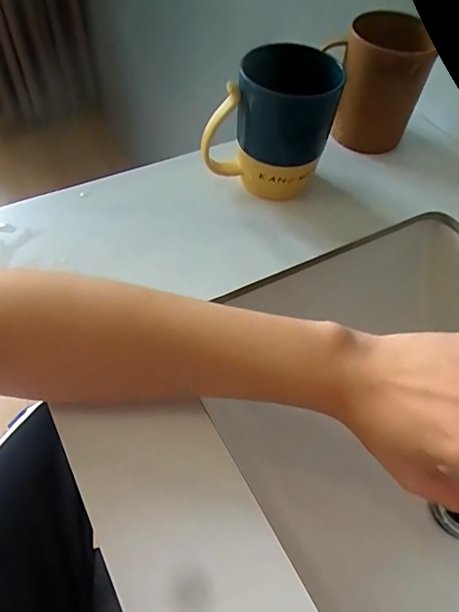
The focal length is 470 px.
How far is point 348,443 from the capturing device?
454mm

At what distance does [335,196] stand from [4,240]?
0.999 feet

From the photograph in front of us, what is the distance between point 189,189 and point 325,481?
0.960ft

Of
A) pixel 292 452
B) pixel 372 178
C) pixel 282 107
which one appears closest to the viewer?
pixel 282 107

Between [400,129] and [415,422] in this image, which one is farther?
[400,129]

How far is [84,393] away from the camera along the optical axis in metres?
0.300

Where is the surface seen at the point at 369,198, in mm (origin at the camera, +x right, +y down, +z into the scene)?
(141, -109, 476)

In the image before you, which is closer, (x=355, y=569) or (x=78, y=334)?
(x=78, y=334)

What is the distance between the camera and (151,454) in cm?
30.9

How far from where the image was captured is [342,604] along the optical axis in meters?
0.376

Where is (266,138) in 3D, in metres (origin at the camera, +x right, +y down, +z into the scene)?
(0.031, -0.142, 0.399)

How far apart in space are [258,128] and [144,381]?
23.5cm

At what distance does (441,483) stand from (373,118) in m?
0.341

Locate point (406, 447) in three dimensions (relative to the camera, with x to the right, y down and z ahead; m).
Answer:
(0.099, 0.079, 0.265)

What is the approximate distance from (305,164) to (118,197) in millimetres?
175

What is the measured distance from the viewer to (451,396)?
0.250 meters

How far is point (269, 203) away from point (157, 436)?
0.784 feet

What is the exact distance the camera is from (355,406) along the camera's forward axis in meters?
0.284

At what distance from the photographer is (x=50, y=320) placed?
0.282 m

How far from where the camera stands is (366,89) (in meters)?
0.444

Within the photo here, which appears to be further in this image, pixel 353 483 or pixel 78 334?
pixel 353 483

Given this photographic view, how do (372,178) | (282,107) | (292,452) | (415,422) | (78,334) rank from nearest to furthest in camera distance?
(415,422)
(78,334)
(282,107)
(292,452)
(372,178)

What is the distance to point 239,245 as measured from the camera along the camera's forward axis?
0.439 meters
